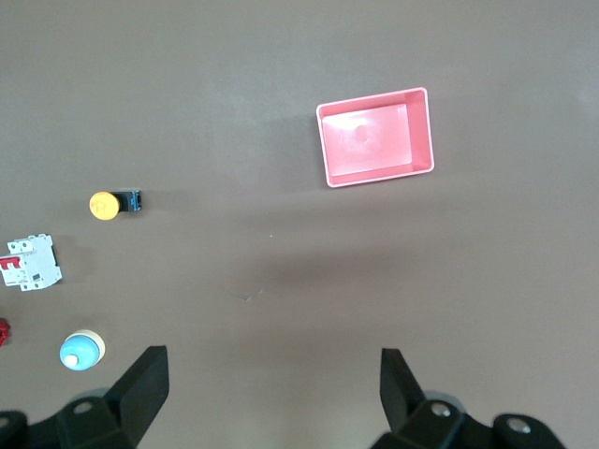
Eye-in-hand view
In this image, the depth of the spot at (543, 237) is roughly fifty-seven centimetres.
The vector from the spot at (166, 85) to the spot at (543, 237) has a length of sixty-three centimetres.
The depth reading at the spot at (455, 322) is sixty centimetres.
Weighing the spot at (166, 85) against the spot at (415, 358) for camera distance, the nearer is the spot at (166, 85).
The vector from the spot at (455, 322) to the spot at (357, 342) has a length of seventeen centimetres.
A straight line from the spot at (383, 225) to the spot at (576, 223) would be thirty centimetres long.
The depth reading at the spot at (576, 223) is fifty-seven centimetres.
